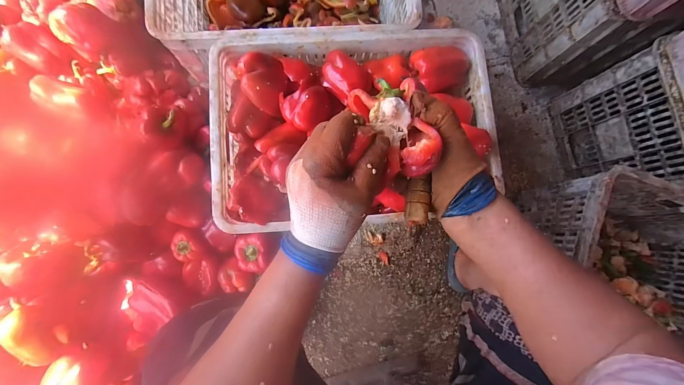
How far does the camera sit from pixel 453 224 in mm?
311

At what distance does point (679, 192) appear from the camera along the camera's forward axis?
0.543m

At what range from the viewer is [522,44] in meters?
0.829

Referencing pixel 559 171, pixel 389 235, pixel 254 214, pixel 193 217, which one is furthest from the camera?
pixel 559 171

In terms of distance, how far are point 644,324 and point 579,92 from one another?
72.9 cm

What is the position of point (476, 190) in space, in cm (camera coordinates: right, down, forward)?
(13.6, -0.2, 29.6)

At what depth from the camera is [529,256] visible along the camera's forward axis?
0.910 feet

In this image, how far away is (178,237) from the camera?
2.149 ft

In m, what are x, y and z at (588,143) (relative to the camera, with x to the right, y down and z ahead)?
(0.647, -0.128, 0.764)

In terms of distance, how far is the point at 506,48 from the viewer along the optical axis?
86.8 centimetres

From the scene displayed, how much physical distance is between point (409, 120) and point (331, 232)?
13.7cm

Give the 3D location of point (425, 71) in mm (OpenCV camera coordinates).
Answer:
(160, -232, 557)

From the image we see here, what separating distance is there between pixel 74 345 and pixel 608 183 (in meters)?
1.082

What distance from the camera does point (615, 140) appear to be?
69.3 centimetres

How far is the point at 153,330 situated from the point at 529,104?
3.696 ft

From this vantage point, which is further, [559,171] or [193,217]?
[559,171]

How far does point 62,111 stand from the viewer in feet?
2.138

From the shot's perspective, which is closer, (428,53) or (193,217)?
(428,53)

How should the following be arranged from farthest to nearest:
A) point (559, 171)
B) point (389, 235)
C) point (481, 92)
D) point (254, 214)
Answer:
point (559, 171) > point (389, 235) > point (481, 92) > point (254, 214)

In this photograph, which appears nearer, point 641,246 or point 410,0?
point 410,0

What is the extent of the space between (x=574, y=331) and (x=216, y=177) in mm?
501

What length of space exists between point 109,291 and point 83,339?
0.096 metres

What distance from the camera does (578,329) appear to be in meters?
0.264
